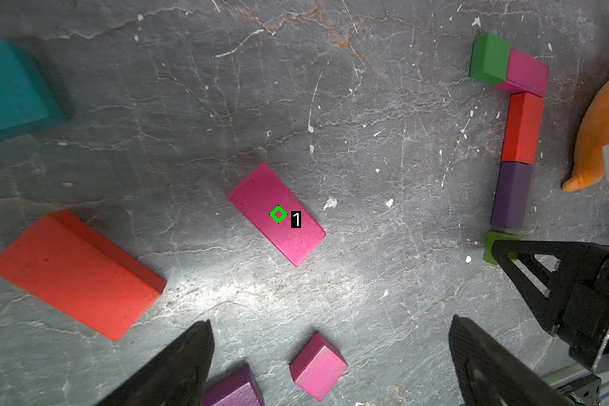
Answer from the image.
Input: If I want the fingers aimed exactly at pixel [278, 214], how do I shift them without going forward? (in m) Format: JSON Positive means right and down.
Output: {"right_m": -0.033, "down_m": -0.011}
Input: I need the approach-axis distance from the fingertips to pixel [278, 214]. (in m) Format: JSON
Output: {"result_m": 0.068}
